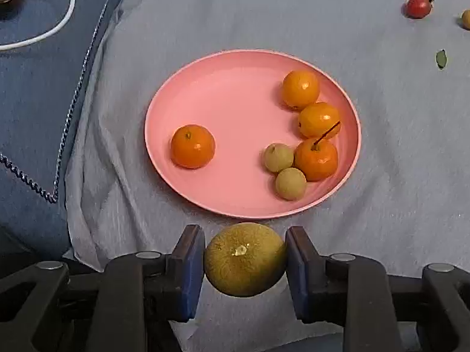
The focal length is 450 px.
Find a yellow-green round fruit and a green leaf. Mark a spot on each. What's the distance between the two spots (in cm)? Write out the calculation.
Yellow-green round fruit: pixel (246, 259), depth ≈ 12.9 cm
Green leaf: pixel (441, 58), depth ≈ 51.1 cm
Gap across the image ≈ 26.7 cm
Depth gap = 51.1 − 12.9 = 38.2 cm
Total distance = √(gap across the image² + depth gap²) = √(26.7² + 38.2²) = 46.6 cm
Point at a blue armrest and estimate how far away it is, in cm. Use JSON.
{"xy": [17, 86], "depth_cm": 30.6}
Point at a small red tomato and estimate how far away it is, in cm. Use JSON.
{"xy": [417, 6], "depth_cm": 55.4}
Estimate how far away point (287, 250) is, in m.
0.131
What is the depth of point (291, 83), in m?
0.436
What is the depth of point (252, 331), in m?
0.324
